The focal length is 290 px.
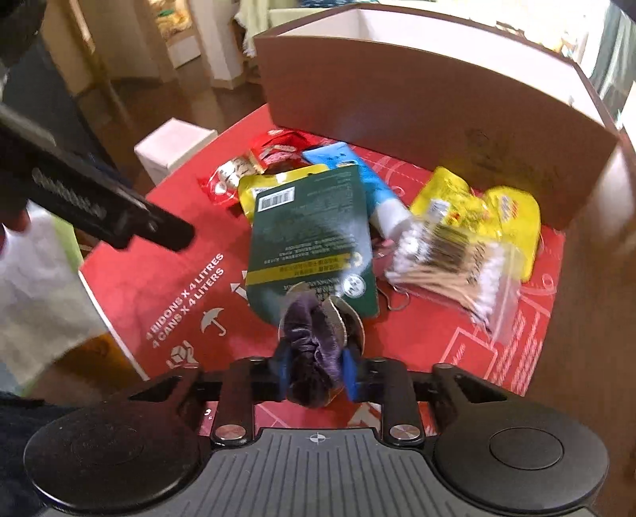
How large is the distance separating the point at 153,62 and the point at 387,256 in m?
3.02

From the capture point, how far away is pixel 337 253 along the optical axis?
0.19m

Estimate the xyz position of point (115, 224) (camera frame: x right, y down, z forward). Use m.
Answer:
(-0.079, -0.020, 0.095)

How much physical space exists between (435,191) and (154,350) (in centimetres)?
25.9

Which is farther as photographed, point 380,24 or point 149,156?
point 149,156

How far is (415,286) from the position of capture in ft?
0.63

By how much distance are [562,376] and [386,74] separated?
37.61 inches

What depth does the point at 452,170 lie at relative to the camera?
0.24m

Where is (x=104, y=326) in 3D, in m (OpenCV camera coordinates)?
(-0.265, 0.063, 0.297)

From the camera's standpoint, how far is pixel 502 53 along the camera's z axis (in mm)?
262

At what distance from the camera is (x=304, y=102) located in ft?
0.88

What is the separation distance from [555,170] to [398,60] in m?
0.15

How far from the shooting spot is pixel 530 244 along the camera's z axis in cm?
18.6

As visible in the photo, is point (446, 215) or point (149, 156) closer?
point (446, 215)

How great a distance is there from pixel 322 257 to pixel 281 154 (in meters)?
0.12

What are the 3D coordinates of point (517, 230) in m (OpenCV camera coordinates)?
(0.154, -0.035, 0.190)

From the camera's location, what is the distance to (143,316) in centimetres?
21.3

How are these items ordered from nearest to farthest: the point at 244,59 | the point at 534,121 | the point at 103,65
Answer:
the point at 534,121 < the point at 244,59 < the point at 103,65

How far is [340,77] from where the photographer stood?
222 millimetres

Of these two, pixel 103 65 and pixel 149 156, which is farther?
pixel 103 65

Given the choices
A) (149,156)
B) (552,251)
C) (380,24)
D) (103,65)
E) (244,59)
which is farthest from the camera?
(103,65)

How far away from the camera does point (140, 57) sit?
1910mm

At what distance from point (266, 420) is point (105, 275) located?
21.4cm
